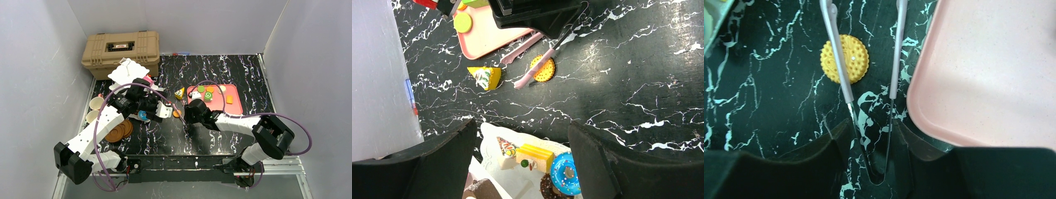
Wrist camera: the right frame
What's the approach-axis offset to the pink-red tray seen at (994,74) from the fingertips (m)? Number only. 0.031
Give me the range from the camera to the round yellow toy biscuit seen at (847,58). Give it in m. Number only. 0.172
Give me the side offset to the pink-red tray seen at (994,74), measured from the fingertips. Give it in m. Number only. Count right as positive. 0.105
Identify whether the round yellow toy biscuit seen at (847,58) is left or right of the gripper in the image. left
